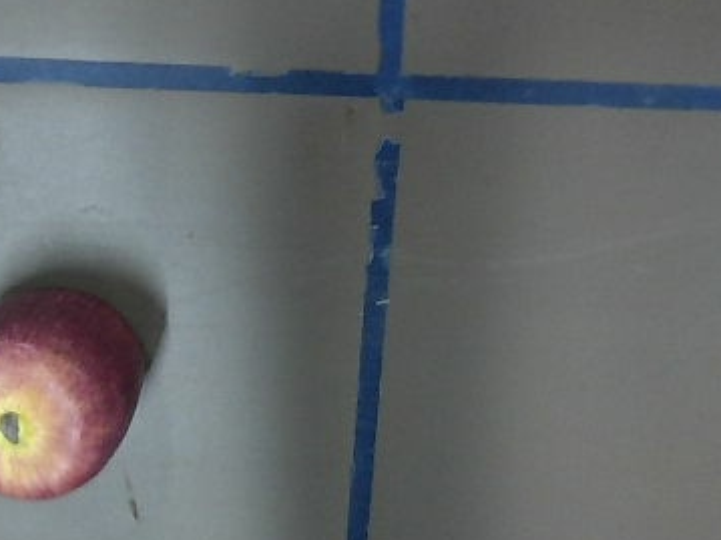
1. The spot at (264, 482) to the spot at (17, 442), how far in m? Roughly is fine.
It comes to 0.13 m.
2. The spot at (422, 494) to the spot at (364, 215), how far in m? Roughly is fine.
It comes to 0.14 m.
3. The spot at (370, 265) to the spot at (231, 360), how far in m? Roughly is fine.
It comes to 0.07 m.
